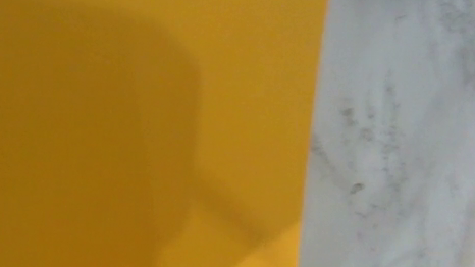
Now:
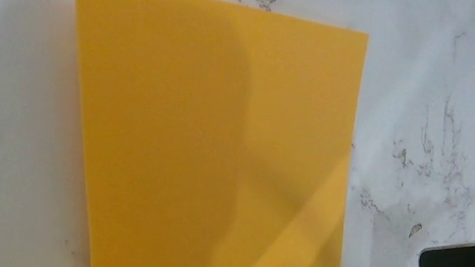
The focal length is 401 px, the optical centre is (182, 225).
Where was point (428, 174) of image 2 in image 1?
[370, 139]
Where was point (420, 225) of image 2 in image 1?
[361, 185]
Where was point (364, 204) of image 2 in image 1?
[312, 149]
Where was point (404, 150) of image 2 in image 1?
[349, 109]
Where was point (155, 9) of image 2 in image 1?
out of view
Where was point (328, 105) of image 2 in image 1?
[285, 43]
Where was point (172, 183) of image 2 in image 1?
[144, 75]
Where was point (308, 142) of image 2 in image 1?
[266, 72]
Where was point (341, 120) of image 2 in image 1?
[296, 62]
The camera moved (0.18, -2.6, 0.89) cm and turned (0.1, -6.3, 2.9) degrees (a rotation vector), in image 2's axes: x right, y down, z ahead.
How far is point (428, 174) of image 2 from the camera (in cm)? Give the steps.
Match in image 1: (370, 139)
Lens distortion: small
With the camera's turn undone = (370, 139) rotated by (-0.1, 6.3, -2.9) degrees = (422, 123)
Shift in y = 123 − 174 = -51 px
Pixels from centre = 123 − 225 = -102 px
Depth = (focal length × move down − pixels from centre × move ahead) ÷ shift = (401 × (-2.6) − (-102) × 0.89) ÷ (-51) = (-1042.6 − (-90.78)) ÷ (-51) = -951.82 ÷ (-51) = 18.7 cm
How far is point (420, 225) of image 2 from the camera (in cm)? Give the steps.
Match in image 1: (361, 185)
Lens distortion: small
With the camera's turn undone = (361, 185) rotated by (-0.1, 6.3, -2.9) degrees = (414, 173)
Shift in y = 173 − 225 = -52 px
Pixels from centre = 173 − 225 = -52 px
Depth = (focal length × move down − pixels from centre × move ahead) ÷ shift = (401 × (-2.6) − (-52) × 0.89) ÷ (-52) = (-1042.6 − (-46.28)) ÷ (-52) = -996.32 ÷ (-52) = 19.2 cm
